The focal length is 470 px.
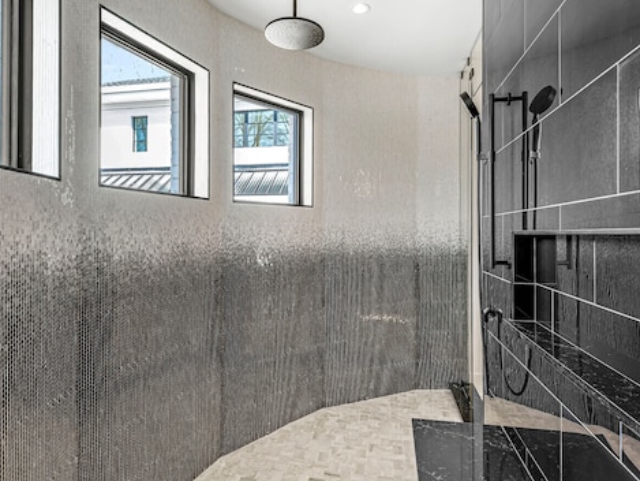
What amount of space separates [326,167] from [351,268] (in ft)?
2.70

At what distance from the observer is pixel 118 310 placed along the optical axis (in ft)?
6.91

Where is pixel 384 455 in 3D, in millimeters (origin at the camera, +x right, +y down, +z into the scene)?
(390, 1305, 2894)

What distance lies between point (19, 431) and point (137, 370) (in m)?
0.66

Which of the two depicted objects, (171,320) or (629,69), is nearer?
(629,69)

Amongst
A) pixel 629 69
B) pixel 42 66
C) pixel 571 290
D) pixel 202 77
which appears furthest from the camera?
pixel 202 77

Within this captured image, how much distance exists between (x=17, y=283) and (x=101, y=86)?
99cm

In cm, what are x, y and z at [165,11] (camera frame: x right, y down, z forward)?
(-79, -117, 237)

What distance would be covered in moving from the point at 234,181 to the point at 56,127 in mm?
1376

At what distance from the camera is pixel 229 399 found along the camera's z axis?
2948 mm

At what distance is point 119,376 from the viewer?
2118 millimetres

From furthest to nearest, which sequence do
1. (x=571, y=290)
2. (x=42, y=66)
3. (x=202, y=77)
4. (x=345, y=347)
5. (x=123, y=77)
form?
1. (x=345, y=347)
2. (x=202, y=77)
3. (x=123, y=77)
4. (x=42, y=66)
5. (x=571, y=290)

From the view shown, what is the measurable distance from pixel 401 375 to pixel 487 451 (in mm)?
2273

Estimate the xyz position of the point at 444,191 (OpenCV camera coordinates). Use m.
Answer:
(1.04, -0.41, 3.93)

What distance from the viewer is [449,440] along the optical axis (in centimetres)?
169

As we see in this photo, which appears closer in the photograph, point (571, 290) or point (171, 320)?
point (571, 290)

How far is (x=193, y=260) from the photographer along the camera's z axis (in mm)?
2643

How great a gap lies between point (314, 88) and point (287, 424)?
96.9 inches

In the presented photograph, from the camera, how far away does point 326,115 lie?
364cm

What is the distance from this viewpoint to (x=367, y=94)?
3804 mm

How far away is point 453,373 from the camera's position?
153 inches

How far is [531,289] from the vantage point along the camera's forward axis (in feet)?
5.64

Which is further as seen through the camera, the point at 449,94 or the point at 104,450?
the point at 449,94
